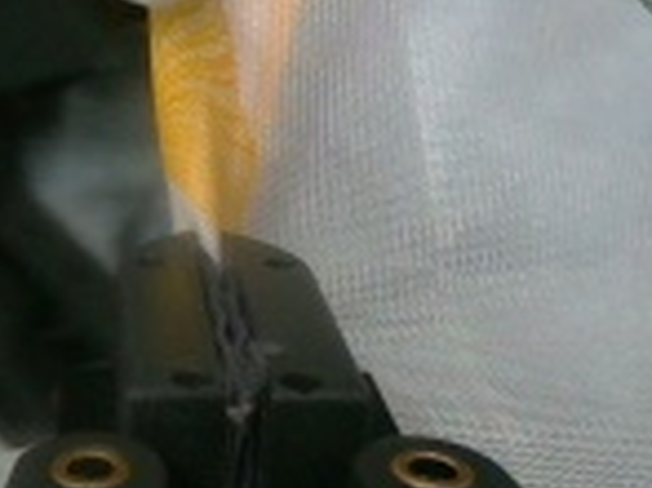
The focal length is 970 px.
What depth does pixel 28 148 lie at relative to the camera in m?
0.160

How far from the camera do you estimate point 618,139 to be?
32.8cm

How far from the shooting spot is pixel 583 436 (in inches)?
10.79

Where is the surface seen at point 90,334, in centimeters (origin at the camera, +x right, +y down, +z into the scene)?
(-3.9, 1.5, 15.6)

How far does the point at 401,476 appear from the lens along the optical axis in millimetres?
75

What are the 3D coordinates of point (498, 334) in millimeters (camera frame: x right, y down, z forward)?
(46, 26, 284)

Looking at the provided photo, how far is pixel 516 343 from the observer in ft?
0.934

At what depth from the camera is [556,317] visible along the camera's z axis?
0.292 meters

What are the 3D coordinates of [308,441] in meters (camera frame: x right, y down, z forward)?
(-0.002, 0.016, 0.080)

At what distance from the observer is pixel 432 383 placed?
0.272 meters

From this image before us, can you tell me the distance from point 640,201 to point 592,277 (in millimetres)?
33

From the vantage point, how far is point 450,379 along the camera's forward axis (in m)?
0.274

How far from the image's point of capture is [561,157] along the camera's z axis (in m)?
0.317
